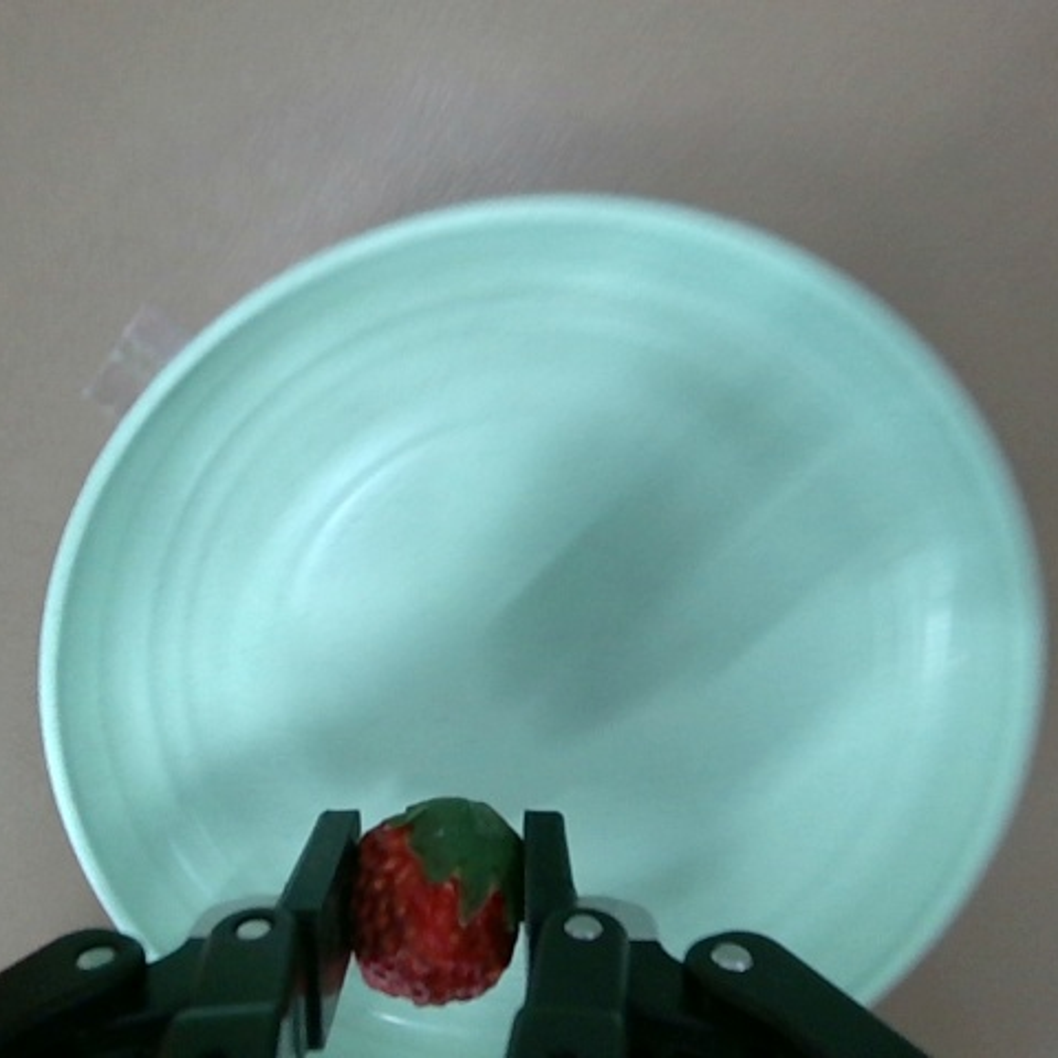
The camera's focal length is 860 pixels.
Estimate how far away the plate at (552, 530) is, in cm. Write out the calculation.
Actual span ≈ 19.2 cm
Opposite edges: (58, 554), (1043, 622)
Apparent span = √((1043 - 58)² + (622 - 554)²) = 987 px
Depth = focal length · actual span / apparent span = 860 · 19.2 / 987 = 16.7 cm
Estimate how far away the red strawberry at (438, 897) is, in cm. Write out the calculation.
Actual span ≈ 3.1 cm
Opposite edges: (438, 799), (438, 1003)
Apparent span = 1003 - 799 = 204 px
Depth = focal length · actual span / apparent span = 860 · 3.1 / 204 = 13.1 cm
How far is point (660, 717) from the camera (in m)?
0.19
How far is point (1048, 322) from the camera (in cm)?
18.3
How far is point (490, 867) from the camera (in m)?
0.14
